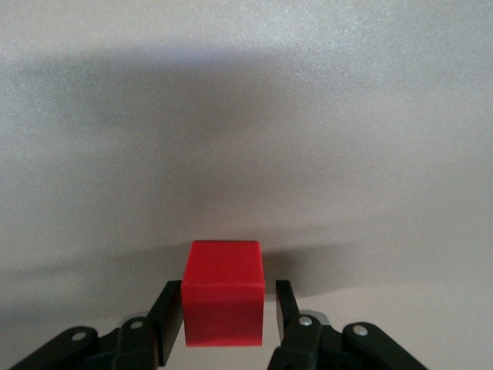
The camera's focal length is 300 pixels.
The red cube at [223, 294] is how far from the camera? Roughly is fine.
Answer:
Its depth is about 13 cm.
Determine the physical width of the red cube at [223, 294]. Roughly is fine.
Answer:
It measures about 4 cm.
